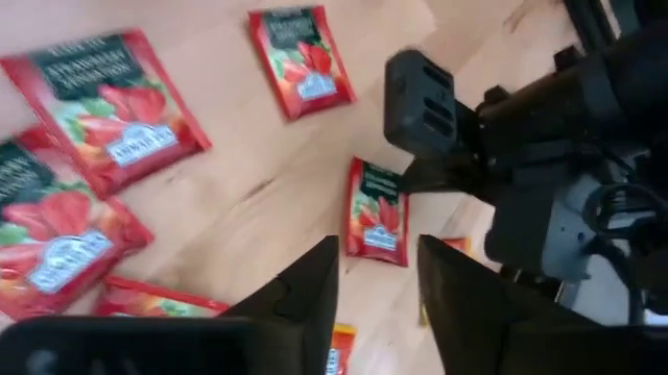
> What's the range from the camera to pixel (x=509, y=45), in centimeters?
About 41.0 centimeters.
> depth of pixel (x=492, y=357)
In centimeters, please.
About 5.8 centimeters.
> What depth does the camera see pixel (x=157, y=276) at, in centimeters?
About 18.0 centimeters.
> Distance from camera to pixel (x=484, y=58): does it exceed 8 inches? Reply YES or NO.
YES.
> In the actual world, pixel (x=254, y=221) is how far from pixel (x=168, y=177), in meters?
About 0.055 meters.
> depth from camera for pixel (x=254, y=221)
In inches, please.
About 8.4 inches.
